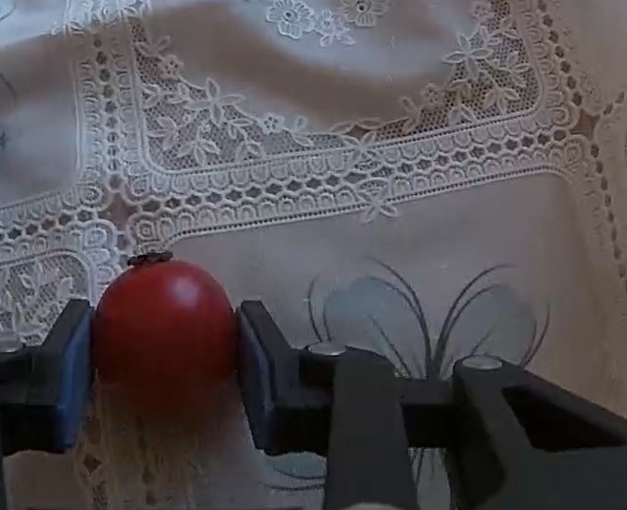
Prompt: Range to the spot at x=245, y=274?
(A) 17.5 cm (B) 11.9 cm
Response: A

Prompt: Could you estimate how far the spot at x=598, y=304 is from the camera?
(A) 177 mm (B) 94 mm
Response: A

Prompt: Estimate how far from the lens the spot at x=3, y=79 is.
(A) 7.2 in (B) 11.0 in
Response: A

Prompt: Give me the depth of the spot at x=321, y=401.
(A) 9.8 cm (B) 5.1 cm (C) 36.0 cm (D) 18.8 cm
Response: A

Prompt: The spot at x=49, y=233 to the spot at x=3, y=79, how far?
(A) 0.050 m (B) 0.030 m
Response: A

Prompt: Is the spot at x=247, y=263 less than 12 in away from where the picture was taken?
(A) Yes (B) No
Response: A

